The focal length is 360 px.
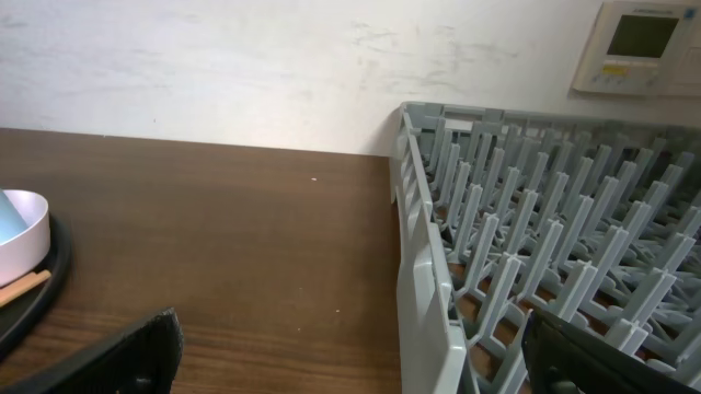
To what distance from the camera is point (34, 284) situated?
304mm

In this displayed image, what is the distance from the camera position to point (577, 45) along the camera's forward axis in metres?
0.537

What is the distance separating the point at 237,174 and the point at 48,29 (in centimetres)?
36.9

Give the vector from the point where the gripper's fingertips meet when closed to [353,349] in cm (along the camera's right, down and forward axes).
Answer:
(0.5, 9.1, 19.4)

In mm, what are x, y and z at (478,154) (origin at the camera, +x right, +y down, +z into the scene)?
(216, -67, 586)

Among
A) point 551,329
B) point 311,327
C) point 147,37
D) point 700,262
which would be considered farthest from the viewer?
point 147,37

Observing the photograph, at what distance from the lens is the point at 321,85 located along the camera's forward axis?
1.882 ft

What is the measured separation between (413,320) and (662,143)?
535mm

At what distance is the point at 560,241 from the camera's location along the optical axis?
1.291 feet

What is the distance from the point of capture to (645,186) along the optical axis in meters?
0.575

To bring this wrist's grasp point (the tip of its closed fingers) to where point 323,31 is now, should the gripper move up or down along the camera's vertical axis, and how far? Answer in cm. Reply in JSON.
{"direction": "up", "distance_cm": 28.3}

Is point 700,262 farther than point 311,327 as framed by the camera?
Yes

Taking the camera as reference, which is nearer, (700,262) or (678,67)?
(700,262)

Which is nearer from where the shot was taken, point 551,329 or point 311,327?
point 551,329

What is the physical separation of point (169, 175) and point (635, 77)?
28.84 inches

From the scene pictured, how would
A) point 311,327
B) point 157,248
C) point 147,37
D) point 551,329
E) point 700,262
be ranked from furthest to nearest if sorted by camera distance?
point 147,37, point 700,262, point 157,248, point 311,327, point 551,329

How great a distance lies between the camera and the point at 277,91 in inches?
22.80

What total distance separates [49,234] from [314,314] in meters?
0.268

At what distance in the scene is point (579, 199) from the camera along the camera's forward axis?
372 mm

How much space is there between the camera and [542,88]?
0.569 metres

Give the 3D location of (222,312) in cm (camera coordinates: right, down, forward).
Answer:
(-10.9, 10.3, 31.2)

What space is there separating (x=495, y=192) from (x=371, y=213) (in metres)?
0.205

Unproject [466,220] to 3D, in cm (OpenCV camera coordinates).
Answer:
(12.4, 2.6, 37.0)

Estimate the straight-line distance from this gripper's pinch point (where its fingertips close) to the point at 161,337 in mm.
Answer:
46

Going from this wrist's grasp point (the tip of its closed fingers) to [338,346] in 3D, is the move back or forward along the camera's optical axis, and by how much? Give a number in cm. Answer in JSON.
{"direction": "forward", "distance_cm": 19.6}

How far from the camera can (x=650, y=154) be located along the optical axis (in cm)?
51.7

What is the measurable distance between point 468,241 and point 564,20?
387mm
